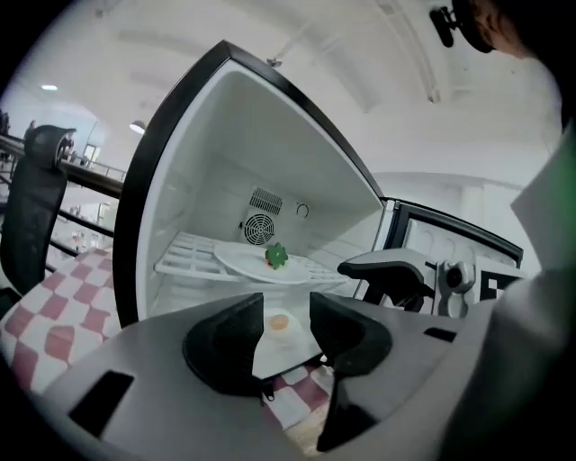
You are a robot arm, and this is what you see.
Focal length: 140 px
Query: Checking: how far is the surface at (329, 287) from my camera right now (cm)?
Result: 32.8 cm
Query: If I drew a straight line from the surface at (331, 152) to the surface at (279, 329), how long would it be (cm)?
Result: 40.7 cm
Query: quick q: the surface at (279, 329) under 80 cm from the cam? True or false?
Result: true
